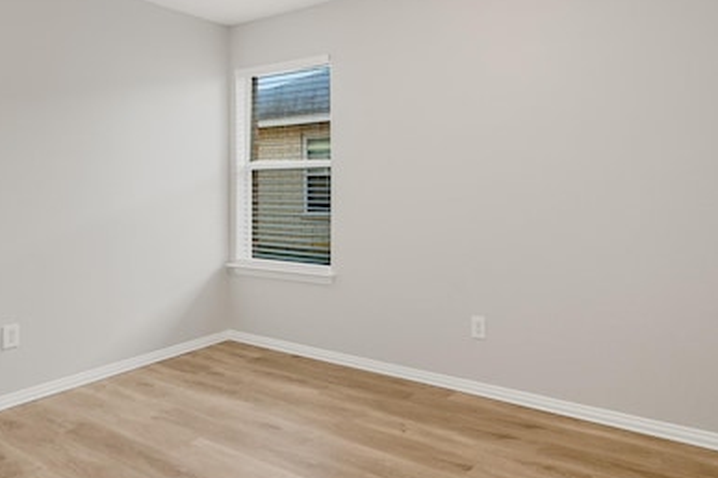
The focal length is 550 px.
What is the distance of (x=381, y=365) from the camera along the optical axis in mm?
3799

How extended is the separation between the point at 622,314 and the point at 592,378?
0.39 meters

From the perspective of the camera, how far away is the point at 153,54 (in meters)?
3.85

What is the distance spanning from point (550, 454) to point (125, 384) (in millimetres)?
2518

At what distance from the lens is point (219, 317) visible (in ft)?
14.9

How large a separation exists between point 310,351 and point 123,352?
130 cm

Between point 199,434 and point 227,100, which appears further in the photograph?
point 227,100

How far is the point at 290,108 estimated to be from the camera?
426cm

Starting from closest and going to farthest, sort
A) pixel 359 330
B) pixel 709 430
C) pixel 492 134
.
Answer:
1. pixel 709 430
2. pixel 492 134
3. pixel 359 330

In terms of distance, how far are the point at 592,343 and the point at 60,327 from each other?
3.12 m

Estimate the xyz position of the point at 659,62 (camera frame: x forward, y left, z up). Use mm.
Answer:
(2701, -1478, 878)

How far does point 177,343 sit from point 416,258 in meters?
1.95

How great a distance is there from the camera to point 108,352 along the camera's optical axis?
3726mm

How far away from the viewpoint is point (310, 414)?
10.2 ft

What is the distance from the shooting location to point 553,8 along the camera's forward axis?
2968 millimetres

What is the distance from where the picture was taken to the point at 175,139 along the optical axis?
4.06 metres

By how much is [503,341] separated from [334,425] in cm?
109

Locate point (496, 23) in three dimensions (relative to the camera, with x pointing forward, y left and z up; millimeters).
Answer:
(3159, -801, 1269)

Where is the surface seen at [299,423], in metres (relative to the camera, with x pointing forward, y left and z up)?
(2.99, 0.32, -0.96)

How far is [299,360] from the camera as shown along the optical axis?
4.06 m

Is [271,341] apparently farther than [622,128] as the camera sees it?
Yes

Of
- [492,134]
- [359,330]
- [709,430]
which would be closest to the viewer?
[709,430]
